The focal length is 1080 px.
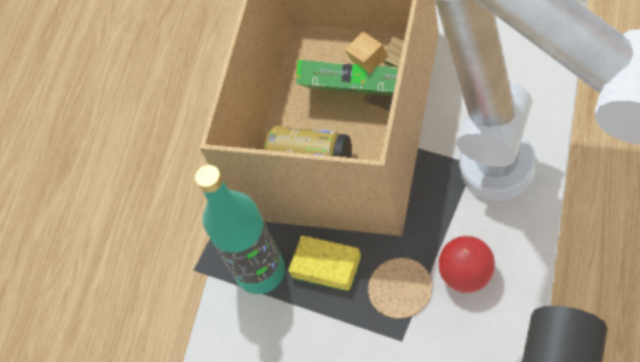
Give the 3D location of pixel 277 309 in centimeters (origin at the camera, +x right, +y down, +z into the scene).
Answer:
(-6.3, 19.1, 161.0)

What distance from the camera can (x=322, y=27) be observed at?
6.035 feet

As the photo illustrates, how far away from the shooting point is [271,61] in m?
1.76

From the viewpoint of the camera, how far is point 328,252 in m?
1.60

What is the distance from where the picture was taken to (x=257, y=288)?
5.276 ft

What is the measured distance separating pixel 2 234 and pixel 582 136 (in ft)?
4.42

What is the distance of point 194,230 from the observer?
2469 millimetres

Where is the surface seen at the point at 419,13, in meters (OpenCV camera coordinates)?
(0.148, -0.250, 1.597)

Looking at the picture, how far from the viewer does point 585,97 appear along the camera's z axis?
2.45 meters

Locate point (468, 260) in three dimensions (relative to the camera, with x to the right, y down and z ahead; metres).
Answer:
(0.209, 0.112, 1.511)

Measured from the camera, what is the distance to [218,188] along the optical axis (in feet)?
4.58

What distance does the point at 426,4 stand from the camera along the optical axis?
5.419 feet

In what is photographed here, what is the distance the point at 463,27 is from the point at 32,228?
1.53 meters

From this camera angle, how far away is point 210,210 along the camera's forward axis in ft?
4.73

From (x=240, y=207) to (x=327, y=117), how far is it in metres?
0.35

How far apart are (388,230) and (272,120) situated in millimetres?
288
